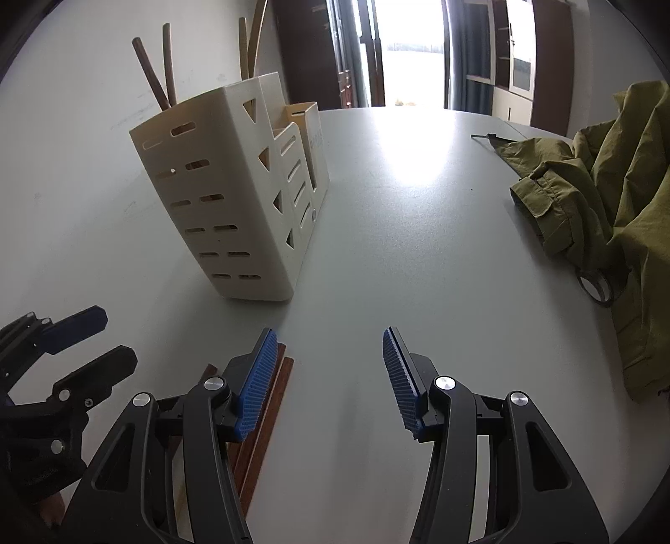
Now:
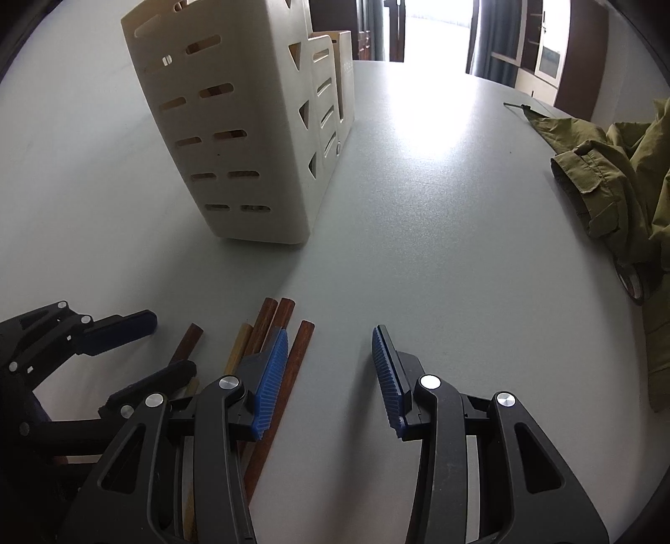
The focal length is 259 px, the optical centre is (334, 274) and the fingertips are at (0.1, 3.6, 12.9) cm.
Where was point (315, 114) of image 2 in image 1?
[288, 198]
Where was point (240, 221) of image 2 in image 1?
[239, 285]
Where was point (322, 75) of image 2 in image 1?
[291, 162]
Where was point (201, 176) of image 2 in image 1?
[207, 254]
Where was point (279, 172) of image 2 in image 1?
[264, 252]
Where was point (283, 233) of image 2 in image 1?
[272, 293]
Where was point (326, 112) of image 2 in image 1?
[298, 191]
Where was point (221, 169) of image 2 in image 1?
[222, 250]
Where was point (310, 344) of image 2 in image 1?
[291, 374]
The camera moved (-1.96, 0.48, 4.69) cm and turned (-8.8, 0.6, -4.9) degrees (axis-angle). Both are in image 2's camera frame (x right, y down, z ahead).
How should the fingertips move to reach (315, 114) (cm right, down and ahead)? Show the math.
Match in image 1: (288, 198)
Lens distortion: too large to triangulate
Depth ≈ 12.9 cm
Right of the camera ≈ -1.1 cm
Down from the camera ≈ -9.3 cm
From the fingertips = (right, down, depth) - fingertips = (-1.1, -9.3, 12.9) - (0.1, 3.6, 12.9) = (-1.2, -12.9, 0.0) cm
Would closing now pinch that exact spot? no
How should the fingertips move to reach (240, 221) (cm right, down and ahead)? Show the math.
Match in image 1: (239, 285)
Lens distortion: too large to triangulate
Depth ≈ 14.7 cm
Right of the camera ≈ -5.7 cm
Down from the camera ≈ -3.2 cm
From the fingertips = (right, down, depth) - fingertips = (-5.7, -3.2, 14.7) - (0.1, 3.6, 12.9) = (-5.8, -6.8, 1.8) cm
Would closing now pinch that exact spot? no
